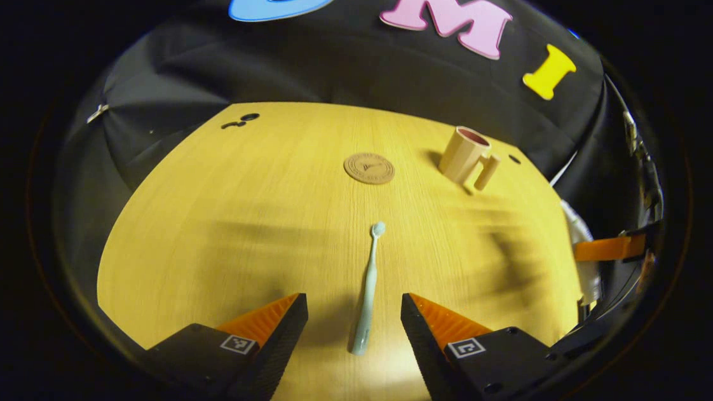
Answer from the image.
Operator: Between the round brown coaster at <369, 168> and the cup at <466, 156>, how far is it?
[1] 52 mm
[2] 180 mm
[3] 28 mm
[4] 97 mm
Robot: 2
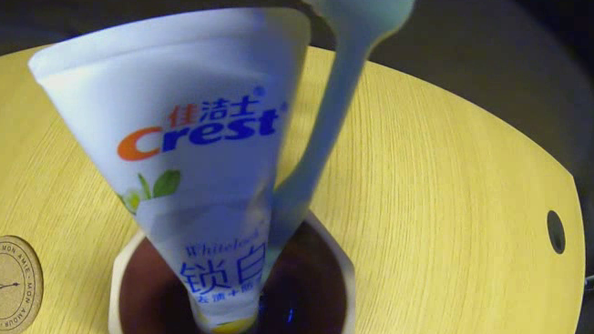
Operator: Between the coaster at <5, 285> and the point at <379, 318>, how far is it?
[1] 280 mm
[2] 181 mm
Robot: 1
